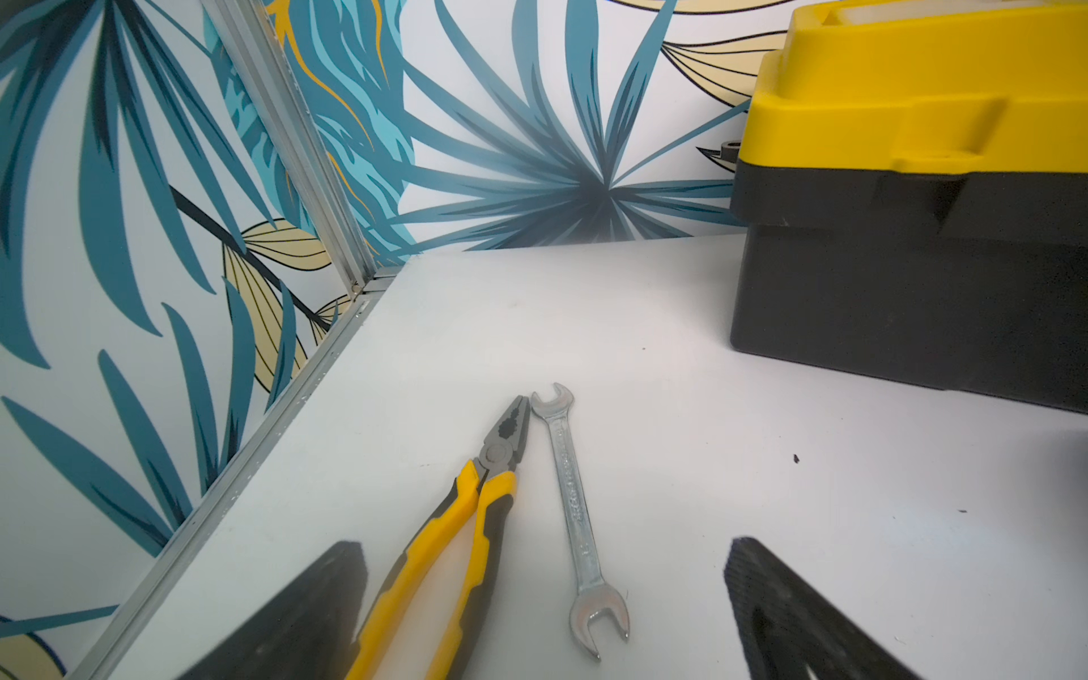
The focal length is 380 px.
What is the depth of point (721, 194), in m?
0.40
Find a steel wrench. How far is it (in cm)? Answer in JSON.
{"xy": [568, 489], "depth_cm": 21.6}
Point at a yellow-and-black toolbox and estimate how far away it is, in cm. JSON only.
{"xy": [913, 265], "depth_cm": 19.5}
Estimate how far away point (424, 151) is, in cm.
40.8
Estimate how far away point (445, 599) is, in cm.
18.5
